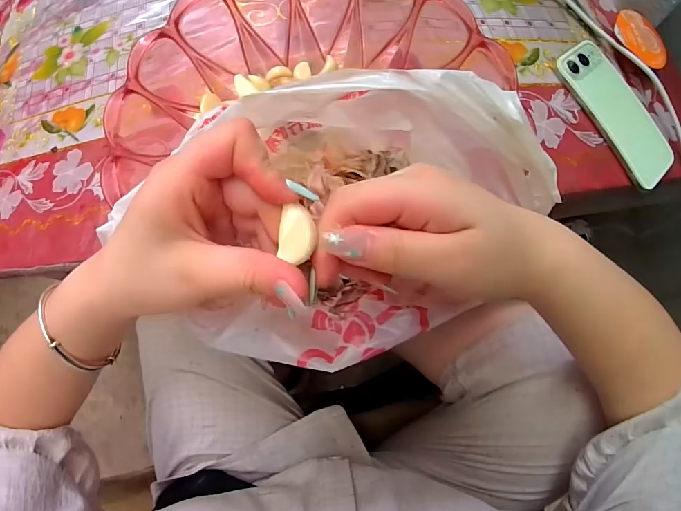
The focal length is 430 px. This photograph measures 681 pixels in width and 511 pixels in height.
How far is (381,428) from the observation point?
0.538 m

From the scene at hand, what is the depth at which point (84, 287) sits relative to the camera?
0.177m

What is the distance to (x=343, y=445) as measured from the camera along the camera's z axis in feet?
1.392

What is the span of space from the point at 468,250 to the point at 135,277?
13.7 centimetres

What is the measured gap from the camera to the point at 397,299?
227mm

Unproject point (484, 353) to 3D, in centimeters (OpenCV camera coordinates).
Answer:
(13.5, 8.9, 36.9)

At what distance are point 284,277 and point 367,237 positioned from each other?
3.6cm

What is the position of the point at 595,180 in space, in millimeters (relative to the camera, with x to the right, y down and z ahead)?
(239, -61, 336)

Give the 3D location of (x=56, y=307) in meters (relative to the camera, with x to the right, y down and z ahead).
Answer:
(-0.150, 0.031, 0.191)

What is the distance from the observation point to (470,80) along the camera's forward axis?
0.183 m

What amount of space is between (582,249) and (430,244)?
0.102 m

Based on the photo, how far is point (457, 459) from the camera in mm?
368

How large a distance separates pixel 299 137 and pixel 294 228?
13.7cm

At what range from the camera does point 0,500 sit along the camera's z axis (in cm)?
17.1

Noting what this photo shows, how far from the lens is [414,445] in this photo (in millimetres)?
428

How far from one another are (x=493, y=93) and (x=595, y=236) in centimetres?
64.3

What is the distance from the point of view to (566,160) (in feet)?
1.111
